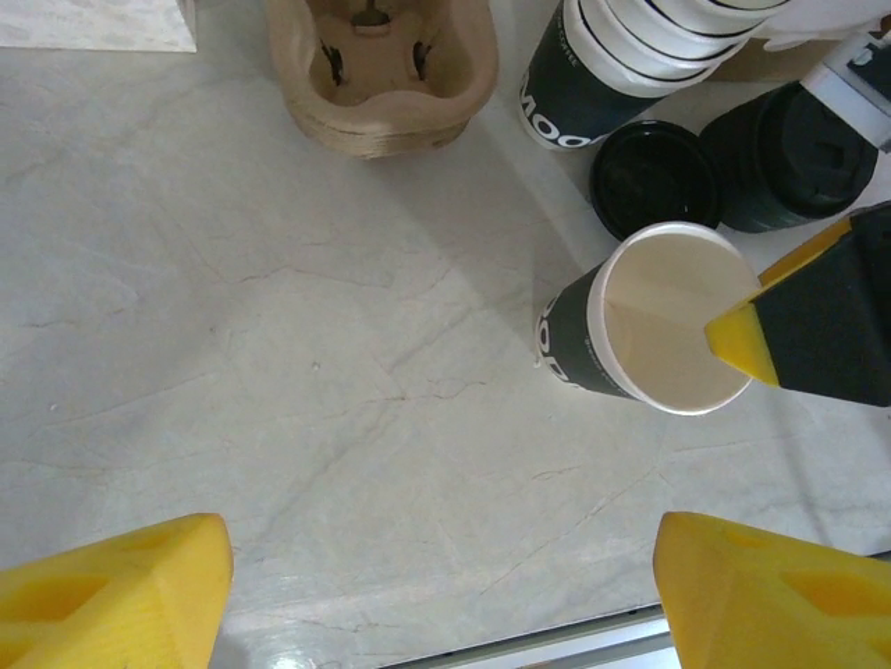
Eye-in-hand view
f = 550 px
jaw tips to the black lids forward along the approach axis (inches) ... 12.4
left/right shift for the cup (inches; use signs: + is right) ... 4.7
shift to point the fingers at the black lids (inches; use signs: + is right and up) ... [5.8, 0.3]
